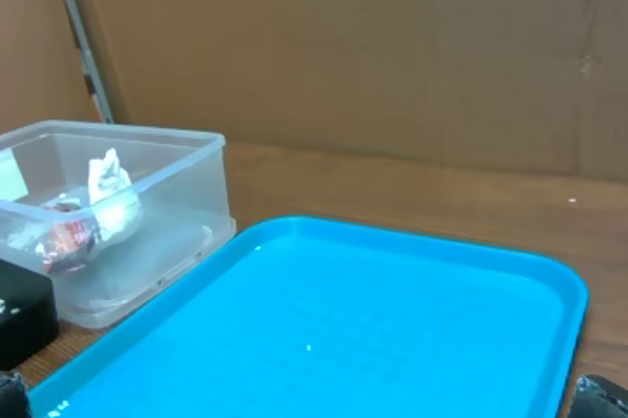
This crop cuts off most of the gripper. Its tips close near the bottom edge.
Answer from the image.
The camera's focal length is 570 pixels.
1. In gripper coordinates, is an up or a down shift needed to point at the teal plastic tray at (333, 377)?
Down
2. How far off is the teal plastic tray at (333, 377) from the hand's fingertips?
Roughly 284 mm
